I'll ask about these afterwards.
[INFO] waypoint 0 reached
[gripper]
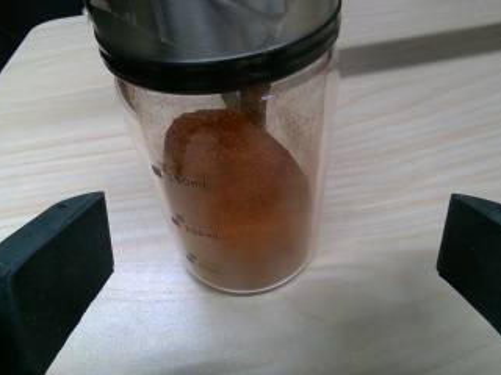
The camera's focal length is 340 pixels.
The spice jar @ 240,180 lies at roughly four inches from the camera.
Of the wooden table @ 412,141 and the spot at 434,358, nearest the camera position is the spot at 434,358.
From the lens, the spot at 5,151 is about nine inches away.
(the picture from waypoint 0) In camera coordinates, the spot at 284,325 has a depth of five inches.
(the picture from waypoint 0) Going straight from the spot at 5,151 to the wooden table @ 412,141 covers ten inches.
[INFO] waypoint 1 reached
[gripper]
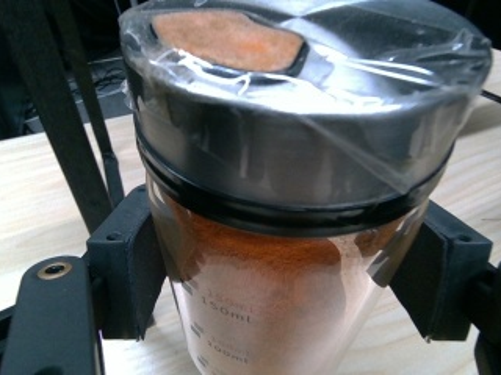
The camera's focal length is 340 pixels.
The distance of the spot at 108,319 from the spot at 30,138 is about fifteen inches.
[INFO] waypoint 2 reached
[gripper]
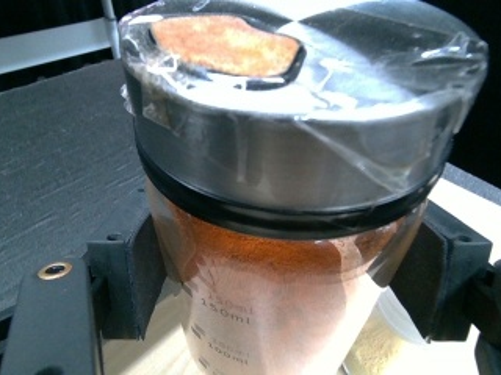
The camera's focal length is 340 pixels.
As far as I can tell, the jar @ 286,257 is two inches from the camera.
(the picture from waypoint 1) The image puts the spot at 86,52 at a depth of eighty inches.
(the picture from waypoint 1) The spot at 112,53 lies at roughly eighty-four inches from the camera.
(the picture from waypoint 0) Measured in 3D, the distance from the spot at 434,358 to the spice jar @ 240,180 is four inches.
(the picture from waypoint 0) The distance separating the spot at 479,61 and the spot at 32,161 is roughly thirteen inches.
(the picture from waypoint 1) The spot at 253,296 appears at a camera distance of three inches.
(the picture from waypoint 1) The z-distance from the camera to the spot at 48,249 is ten inches.
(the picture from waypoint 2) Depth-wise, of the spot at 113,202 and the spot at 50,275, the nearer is the spot at 50,275.
